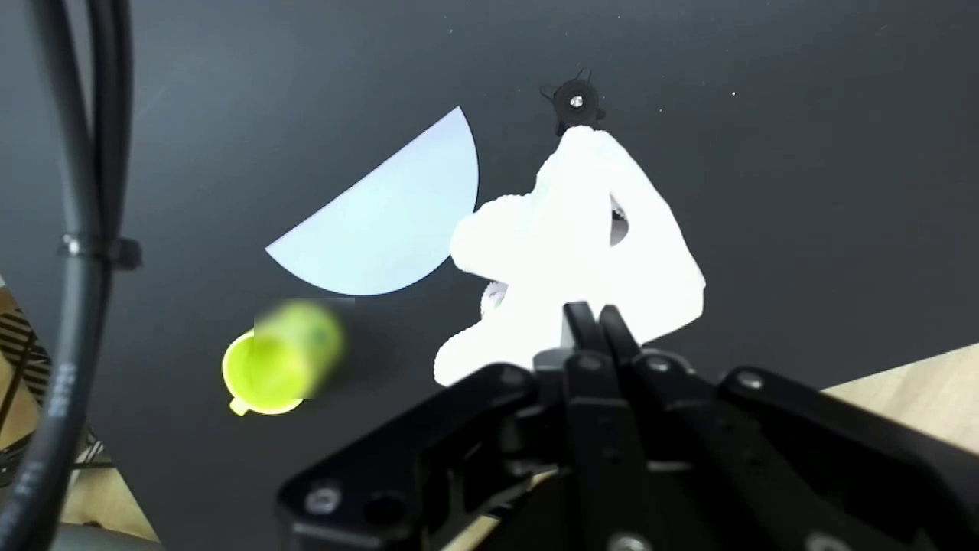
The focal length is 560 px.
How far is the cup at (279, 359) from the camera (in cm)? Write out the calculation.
Actual span ≈ 8.2 cm
Edge pixels: (254, 328), (308, 394)
Span in pixels = sqrt((308 - 254)^2 + (394 - 328)^2) = 85 px
Distance from the camera = focal length * actual span / span in pixels = 560 * 8.2 / 85 = 54.0 cm
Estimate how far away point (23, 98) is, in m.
0.587
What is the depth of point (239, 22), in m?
0.554
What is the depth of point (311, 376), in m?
0.546
